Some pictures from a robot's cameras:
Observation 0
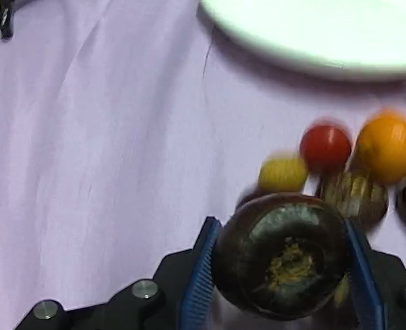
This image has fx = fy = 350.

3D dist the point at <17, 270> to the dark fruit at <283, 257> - 16.3cm
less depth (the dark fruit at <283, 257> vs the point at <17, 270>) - the dark fruit at <283, 257>
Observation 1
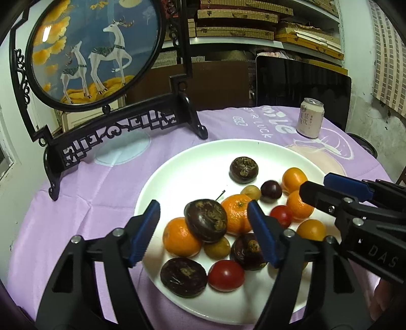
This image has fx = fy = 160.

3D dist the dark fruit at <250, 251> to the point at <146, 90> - 104.9cm
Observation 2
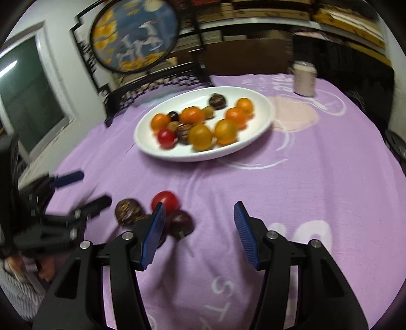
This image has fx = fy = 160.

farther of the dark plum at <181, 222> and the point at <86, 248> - the dark plum at <181, 222>
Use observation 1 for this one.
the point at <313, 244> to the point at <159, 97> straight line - 35.6cm
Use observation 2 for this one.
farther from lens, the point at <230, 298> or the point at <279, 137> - the point at <279, 137>
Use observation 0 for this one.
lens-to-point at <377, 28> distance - 27.0cm
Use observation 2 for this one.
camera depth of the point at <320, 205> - 12.8cm
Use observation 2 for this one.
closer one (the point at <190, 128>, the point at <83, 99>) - the point at <190, 128>
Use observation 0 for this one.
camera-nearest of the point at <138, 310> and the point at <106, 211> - the point at <138, 310>
